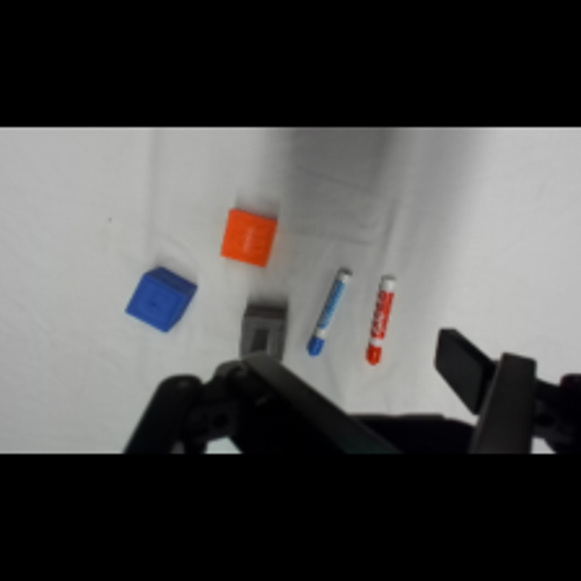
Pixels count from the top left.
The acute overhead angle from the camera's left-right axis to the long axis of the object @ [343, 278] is 69°.
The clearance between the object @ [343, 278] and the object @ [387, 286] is 43 millimetres.
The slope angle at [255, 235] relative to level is 1°.
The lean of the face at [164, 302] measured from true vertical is 88°.
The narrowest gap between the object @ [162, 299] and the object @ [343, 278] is 164 millimetres.
